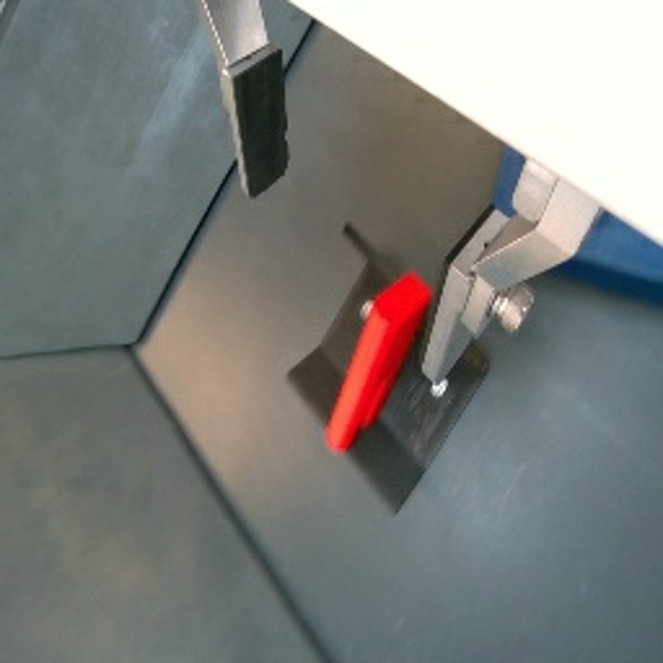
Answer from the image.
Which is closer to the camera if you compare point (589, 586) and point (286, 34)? Point (589, 586)
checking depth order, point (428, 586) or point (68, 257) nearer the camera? Point (428, 586)
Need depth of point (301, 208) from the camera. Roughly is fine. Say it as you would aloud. Thirty-nine centimetres
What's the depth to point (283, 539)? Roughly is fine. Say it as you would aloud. Thirty-six centimetres
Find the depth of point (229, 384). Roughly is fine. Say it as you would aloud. Forty centimetres
